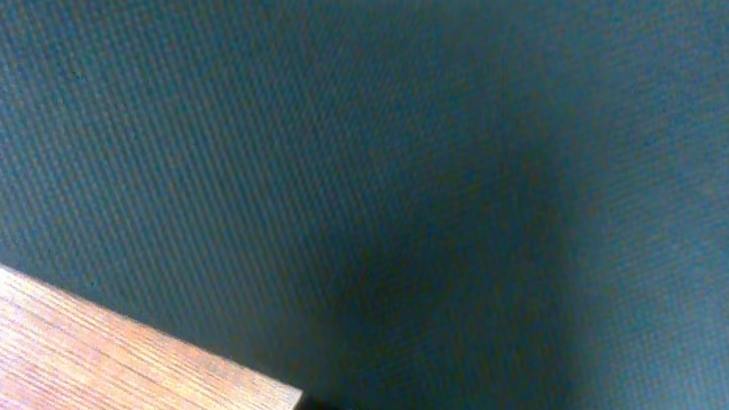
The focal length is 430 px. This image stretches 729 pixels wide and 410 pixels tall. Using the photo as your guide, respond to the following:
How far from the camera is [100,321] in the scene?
0.133 metres

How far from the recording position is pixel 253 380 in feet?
0.456

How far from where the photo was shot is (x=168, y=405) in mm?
137

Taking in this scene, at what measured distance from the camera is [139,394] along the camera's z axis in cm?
13.6

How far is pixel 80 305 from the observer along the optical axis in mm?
132

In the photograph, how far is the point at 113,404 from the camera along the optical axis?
136 millimetres

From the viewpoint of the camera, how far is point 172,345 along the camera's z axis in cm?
13.6

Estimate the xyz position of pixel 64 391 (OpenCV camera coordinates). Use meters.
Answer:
(-0.098, 0.061, 0.134)

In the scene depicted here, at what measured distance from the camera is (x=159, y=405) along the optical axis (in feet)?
0.450

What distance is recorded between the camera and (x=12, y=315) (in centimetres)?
13.0
